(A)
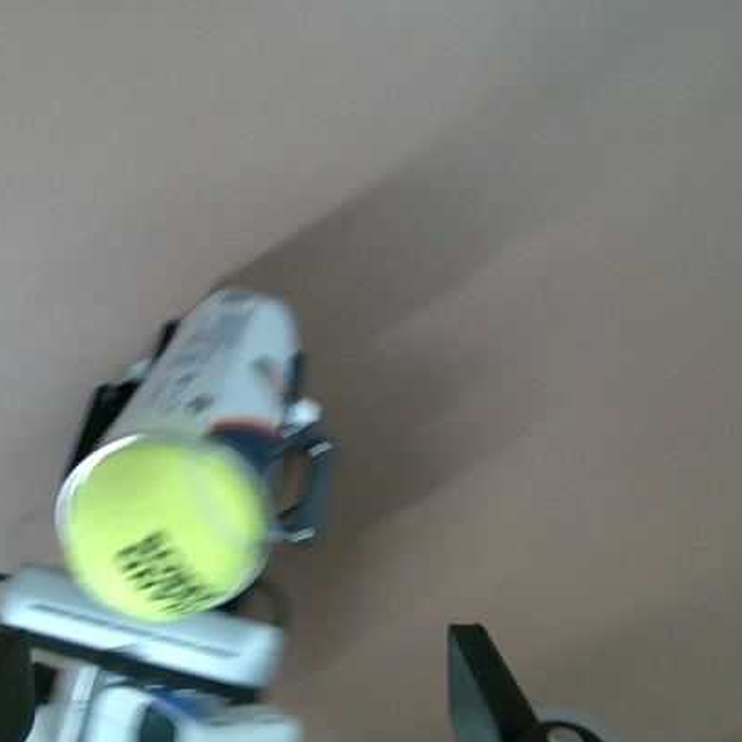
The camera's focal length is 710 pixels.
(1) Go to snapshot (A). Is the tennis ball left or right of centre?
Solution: left
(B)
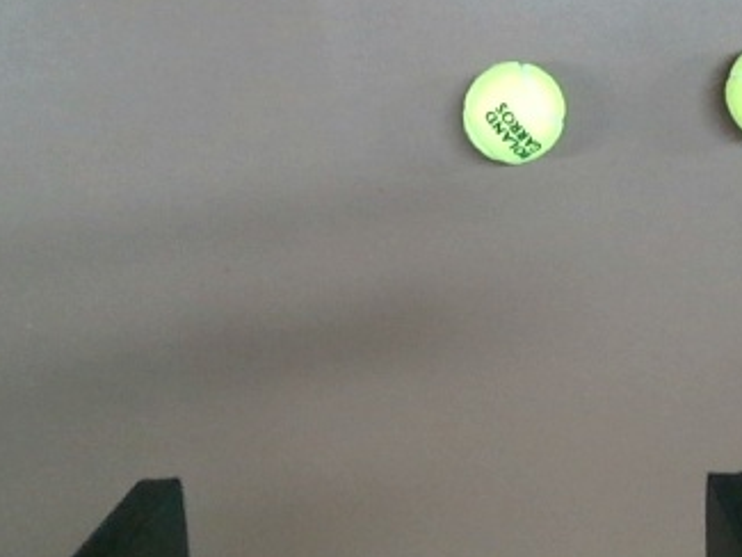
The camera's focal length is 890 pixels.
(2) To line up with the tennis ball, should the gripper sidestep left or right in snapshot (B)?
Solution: right
